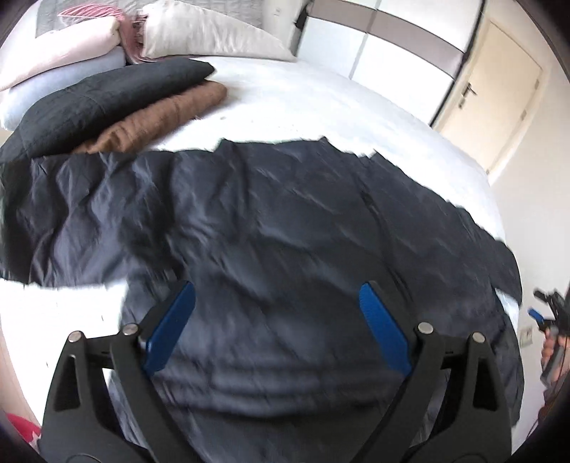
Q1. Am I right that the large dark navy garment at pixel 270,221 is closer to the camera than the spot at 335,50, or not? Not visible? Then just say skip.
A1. Yes

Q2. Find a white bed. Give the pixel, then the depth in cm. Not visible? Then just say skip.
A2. 320,103, 57 cm

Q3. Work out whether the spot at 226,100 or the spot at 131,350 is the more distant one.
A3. The spot at 226,100

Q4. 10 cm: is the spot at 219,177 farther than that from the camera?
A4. Yes

